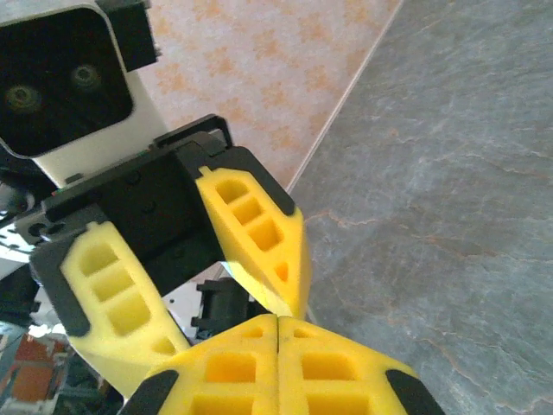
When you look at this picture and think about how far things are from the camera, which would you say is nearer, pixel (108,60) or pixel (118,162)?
Pixel (108,60)
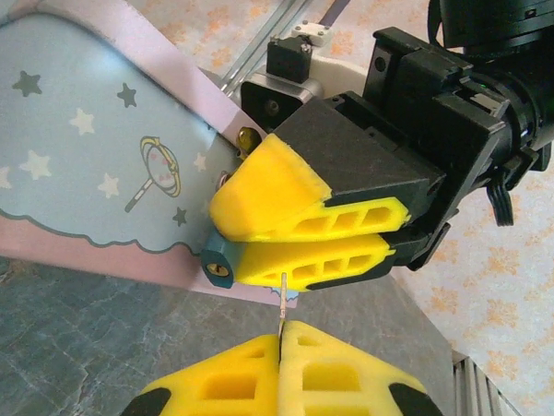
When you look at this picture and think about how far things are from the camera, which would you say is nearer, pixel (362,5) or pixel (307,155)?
Pixel (307,155)
